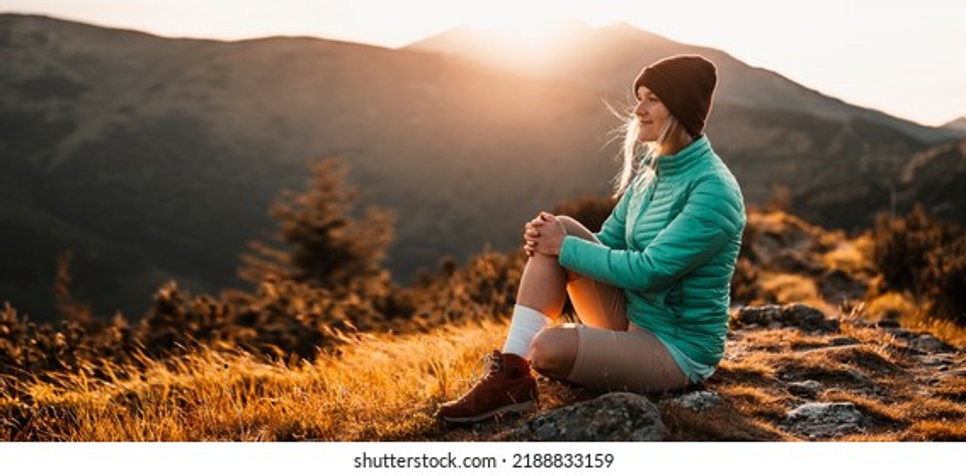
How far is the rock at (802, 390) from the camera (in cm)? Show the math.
Endpoints: (785, 387), (822, 389)
Actual span ~ 19.3 cm
Apparent span = sqrt((822 - 785)**2 + (389 - 387)**2) = 37 px
Focal length ~ 830 px
Depth = focal length * actual span / apparent span = 830 * 19.3 / 37 = 432.9 cm
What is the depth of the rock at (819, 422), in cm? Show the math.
Endpoints: (784, 420), (863, 420)
Actual span ~ 36.5 cm
Apparent span = 863 - 784 = 79 px
Depth = focal length * actual span / apparent span = 830 * 36.5 / 79 = 383.5 cm
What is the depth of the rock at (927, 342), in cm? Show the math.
Endpoints: (910, 343), (944, 343)
Actual span ~ 23.3 cm
Apparent span = 944 - 910 = 34 px
Depth = focal length * actual span / apparent span = 830 * 23.3 / 34 = 568.8 cm
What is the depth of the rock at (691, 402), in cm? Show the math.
Endpoints: (670, 404), (721, 397)
Actual span ~ 23.8 cm
Apparent span = sqrt((721 - 670)**2 + (404 - 397)**2) = 51 px
Depth = focal length * actual span / apparent span = 830 * 23.8 / 51 = 387.3 cm
